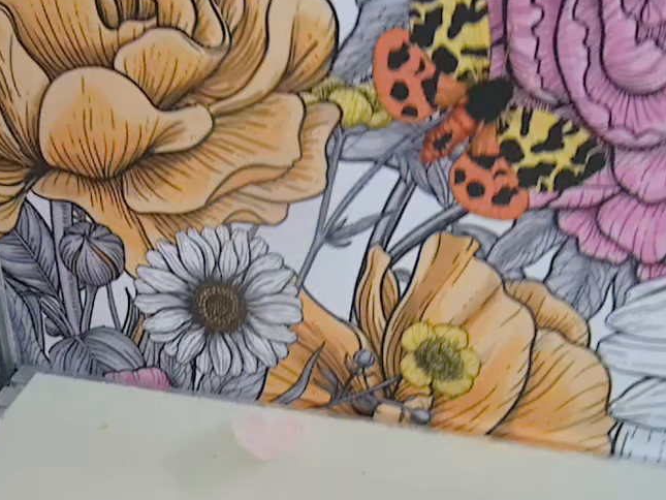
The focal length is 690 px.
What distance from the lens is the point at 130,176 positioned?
492 millimetres

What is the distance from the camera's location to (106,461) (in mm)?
446

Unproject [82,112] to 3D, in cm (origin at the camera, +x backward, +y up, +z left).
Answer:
(-47.9, 8.6, 17.2)

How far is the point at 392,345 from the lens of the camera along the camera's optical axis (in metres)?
0.516

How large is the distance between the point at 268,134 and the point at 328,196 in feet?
0.180

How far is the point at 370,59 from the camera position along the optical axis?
444 millimetres

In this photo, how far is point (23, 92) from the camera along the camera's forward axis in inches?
18.86

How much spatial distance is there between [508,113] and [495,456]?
216mm

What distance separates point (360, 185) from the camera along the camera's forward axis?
18.67 inches

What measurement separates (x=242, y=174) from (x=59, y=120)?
13.1cm

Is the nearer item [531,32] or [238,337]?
[531,32]

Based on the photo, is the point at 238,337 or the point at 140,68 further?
the point at 238,337

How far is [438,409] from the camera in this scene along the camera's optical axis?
532 millimetres

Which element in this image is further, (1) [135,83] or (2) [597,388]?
(2) [597,388]

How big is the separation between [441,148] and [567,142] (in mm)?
76

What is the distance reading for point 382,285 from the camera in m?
0.499

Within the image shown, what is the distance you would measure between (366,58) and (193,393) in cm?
27.4

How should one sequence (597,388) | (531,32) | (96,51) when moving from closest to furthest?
(531,32)
(96,51)
(597,388)

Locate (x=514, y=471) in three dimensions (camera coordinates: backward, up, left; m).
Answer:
(-0.473, -0.143, -0.123)

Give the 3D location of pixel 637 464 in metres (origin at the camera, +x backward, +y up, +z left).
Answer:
(-0.493, -0.144, -0.214)

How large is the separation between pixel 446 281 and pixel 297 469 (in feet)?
0.522

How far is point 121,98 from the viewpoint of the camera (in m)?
0.473

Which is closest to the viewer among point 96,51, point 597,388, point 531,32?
point 531,32
